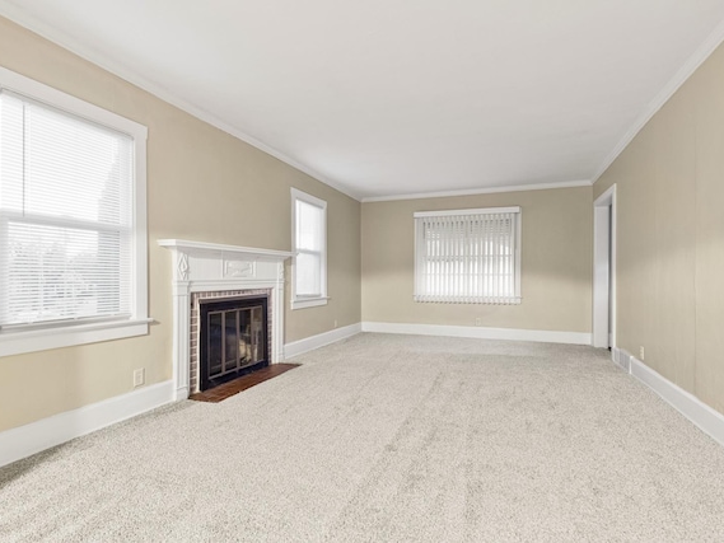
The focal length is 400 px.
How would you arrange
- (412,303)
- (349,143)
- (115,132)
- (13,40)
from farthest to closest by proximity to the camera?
(412,303), (349,143), (115,132), (13,40)

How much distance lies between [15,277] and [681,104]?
472 cm

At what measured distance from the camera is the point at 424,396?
3563mm

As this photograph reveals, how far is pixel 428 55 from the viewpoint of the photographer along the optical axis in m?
2.75

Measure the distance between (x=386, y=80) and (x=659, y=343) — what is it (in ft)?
10.7

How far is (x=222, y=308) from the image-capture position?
160 inches

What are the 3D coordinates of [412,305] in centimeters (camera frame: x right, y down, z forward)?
(96, 65, 745)

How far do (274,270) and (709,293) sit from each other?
4.09 meters

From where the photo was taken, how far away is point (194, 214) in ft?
12.1

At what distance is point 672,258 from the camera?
3.13 meters

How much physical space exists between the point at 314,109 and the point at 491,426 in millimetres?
3074

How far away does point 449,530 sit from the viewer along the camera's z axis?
166 centimetres

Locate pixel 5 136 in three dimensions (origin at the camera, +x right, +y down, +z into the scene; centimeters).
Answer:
(-208, -79, 236)

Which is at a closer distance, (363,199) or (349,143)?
(349,143)

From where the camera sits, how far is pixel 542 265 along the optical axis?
6.62m

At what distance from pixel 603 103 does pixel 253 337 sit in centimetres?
424

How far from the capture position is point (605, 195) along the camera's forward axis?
17.5 feet

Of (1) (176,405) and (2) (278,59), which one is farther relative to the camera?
(1) (176,405)

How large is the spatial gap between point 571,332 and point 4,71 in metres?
7.19

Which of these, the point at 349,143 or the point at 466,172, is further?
the point at 466,172

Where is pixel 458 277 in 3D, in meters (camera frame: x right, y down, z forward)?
(1.74, 0.12, 7.11)

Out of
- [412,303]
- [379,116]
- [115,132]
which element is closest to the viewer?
[115,132]

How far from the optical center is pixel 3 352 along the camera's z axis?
2330 millimetres
